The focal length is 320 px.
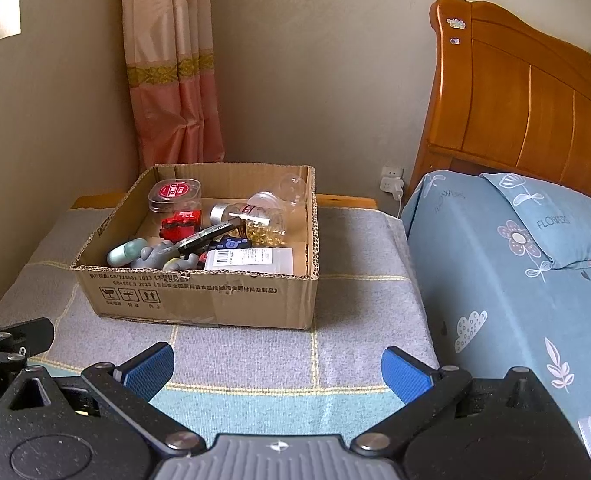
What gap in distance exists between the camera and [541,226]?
698 millimetres

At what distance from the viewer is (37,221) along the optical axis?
1.542 ft

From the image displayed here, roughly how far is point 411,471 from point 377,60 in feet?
3.814

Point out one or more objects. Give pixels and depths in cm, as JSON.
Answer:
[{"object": "teal capsule", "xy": [127, 251], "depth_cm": 32.9}, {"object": "open cardboard box", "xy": [212, 296], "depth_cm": 29.3}, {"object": "red toy car", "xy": [180, 225], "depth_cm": 38.7}, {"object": "red lid", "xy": [175, 194], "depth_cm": 43.0}, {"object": "white labelled bottle", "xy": [251, 259], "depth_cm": 29.9}, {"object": "wooden headboard", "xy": [529, 105], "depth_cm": 83.7}]

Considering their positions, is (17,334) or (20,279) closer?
(17,334)

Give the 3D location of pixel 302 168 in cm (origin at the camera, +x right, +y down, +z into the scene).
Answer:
(1.1, -10.8, 48.0)

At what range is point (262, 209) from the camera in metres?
0.392

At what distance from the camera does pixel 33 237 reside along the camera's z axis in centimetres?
45.6

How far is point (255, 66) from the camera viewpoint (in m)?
0.982

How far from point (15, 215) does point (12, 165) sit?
0.089m

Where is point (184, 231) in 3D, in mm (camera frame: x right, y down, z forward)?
(-138, -12, 386)

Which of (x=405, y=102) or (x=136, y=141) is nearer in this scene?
(x=136, y=141)

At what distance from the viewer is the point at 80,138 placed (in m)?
0.582

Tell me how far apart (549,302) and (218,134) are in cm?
98.9

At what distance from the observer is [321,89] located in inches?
40.82

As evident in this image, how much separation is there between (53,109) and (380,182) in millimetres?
1123

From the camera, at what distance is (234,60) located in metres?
0.964

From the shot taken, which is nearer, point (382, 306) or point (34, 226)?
point (382, 306)
